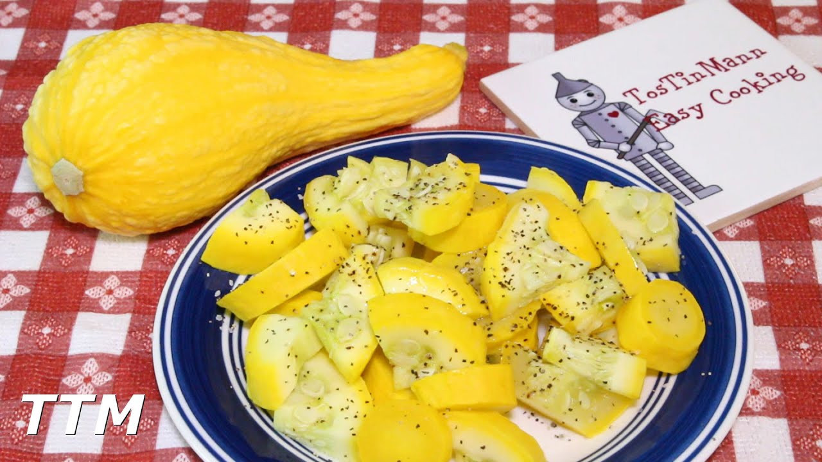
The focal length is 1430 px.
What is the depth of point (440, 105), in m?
0.701
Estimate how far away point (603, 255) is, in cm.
57.8
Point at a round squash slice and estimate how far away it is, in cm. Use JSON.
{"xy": [424, 336], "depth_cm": 53.0}
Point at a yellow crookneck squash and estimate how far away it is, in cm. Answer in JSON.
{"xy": [207, 116], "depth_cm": 60.8}
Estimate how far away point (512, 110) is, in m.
0.697
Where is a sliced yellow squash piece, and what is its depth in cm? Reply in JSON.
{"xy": [347, 313], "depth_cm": 54.6}
